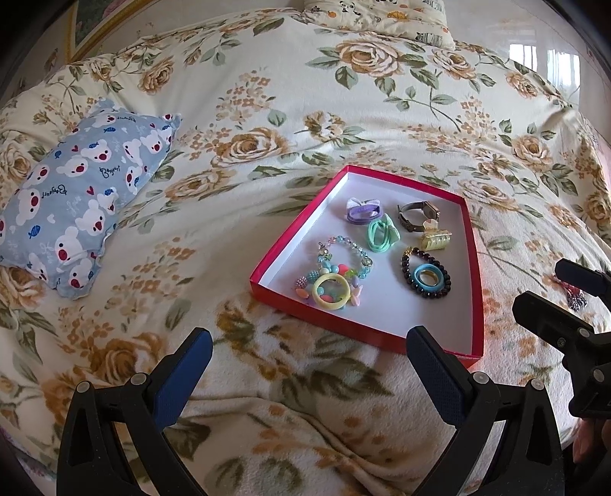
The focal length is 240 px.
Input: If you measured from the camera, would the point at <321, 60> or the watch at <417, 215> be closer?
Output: watch at <417, 215>
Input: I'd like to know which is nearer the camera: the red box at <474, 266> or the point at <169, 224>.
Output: red box at <474, 266>
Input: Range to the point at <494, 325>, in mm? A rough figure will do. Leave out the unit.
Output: 181
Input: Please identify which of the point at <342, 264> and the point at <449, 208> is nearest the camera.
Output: point at <342, 264>
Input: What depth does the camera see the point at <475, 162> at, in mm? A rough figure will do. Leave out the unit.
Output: 452
